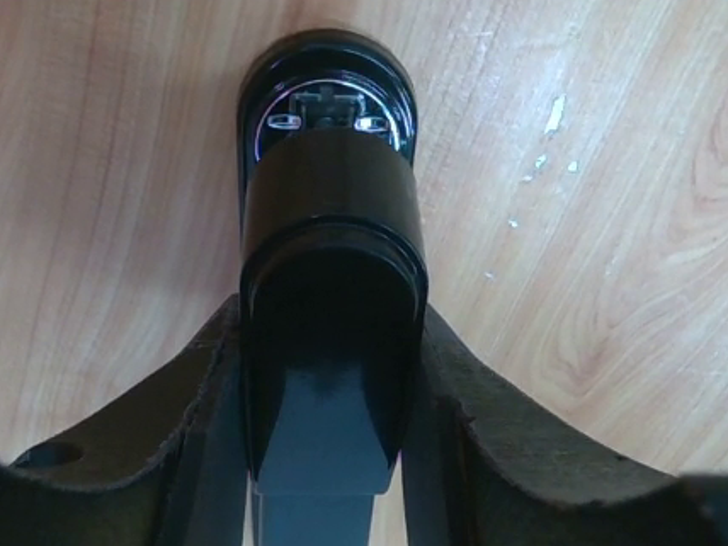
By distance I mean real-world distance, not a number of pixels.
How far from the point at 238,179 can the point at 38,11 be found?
50 mm

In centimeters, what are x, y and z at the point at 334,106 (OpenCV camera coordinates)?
(-0.6, -3.1, 13.6)

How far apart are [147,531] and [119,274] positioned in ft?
0.39

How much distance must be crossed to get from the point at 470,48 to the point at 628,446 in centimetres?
12.7

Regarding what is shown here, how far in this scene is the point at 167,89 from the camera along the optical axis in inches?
5.74

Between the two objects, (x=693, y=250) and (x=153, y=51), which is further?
(x=693, y=250)

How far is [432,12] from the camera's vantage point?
0.14m

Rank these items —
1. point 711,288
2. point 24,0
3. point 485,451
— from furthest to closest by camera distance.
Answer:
point 711,288 → point 24,0 → point 485,451

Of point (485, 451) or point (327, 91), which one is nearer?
point (485, 451)

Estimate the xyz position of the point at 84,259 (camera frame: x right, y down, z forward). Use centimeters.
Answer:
(-6.4, -0.3, 16.7)

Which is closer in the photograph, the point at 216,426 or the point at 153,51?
the point at 216,426

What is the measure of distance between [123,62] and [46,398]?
9.4 centimetres

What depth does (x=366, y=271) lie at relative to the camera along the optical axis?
10.8cm

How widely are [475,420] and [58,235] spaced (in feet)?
0.37

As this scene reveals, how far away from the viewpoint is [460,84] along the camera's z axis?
150mm

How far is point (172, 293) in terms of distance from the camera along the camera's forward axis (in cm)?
17.4

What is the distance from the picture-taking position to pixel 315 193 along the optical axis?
11.4 cm

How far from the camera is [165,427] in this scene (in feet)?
0.27

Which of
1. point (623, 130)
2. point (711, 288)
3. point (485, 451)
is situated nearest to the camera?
point (485, 451)

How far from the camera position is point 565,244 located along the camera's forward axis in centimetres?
17.4

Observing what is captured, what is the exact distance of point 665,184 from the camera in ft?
0.55

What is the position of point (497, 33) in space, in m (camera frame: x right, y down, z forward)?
(0.026, -0.048, 0.145)

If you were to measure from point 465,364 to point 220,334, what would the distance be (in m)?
0.04
